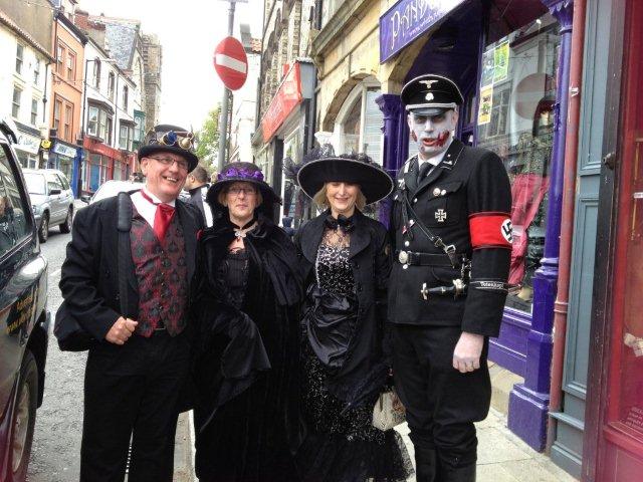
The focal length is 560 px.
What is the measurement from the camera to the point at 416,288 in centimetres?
244

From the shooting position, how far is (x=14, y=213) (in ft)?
10.1

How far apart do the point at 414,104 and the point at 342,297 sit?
988mm

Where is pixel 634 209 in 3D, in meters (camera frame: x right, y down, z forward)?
(1.33, -0.13, 2.40)

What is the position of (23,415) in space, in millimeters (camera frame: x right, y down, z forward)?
(-1534, 898, 2898)

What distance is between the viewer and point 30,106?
27.8 m

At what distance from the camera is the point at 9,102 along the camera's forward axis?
24891mm

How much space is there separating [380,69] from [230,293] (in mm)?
5489

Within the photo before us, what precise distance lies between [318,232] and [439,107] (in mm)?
896

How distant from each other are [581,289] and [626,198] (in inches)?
41.7

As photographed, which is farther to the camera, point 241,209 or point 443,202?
point 241,209

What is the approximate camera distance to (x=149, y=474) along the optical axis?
2.60 meters

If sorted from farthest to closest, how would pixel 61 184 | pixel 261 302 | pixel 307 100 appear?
pixel 61 184
pixel 307 100
pixel 261 302

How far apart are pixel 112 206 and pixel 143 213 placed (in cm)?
14

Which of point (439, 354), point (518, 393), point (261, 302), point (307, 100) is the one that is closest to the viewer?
point (439, 354)

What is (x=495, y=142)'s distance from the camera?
532 centimetres

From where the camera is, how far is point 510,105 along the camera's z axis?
5145 millimetres

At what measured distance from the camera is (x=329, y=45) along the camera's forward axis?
1016cm

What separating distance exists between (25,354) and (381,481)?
6.25 ft

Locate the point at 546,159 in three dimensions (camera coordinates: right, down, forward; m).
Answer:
(1.81, -0.66, 4.53)

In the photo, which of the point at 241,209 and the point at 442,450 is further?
the point at 241,209

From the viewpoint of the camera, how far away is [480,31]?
5.77 m
